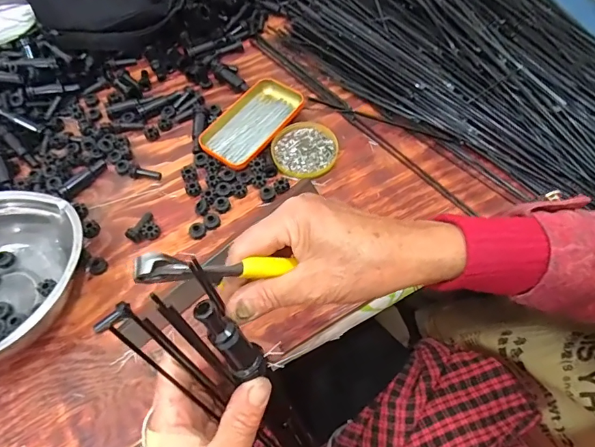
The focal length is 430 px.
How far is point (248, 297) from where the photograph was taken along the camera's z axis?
10.63 inches

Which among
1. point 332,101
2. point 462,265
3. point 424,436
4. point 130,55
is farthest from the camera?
point 130,55

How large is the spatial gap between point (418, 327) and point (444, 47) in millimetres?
797

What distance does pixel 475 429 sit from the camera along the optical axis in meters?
0.491

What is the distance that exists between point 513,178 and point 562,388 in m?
0.405

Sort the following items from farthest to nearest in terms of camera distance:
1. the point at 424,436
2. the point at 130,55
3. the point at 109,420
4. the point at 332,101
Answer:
1. the point at 130,55
2. the point at 332,101
3. the point at 424,436
4. the point at 109,420

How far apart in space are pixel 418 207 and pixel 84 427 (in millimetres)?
417

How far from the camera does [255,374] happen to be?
0.279 m

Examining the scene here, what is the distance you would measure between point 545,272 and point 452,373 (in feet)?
1.012

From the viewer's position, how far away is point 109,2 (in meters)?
0.636

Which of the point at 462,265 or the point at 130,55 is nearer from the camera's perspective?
the point at 462,265

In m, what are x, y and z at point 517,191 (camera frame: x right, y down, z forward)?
(0.265, -0.039, 0.523)

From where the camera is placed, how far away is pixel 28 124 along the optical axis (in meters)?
0.588

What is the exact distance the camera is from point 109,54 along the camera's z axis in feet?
2.175

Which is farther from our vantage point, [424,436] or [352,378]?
[352,378]

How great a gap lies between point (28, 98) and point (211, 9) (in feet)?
0.990

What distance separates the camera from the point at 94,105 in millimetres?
627

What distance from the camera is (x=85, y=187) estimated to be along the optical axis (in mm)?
557

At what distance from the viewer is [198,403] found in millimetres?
290

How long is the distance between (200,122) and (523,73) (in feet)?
1.391

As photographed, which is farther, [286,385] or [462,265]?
[286,385]

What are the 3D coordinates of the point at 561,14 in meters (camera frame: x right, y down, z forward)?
(0.370, -0.292, 0.607)

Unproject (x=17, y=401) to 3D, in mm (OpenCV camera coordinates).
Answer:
(-275, 174, 425)
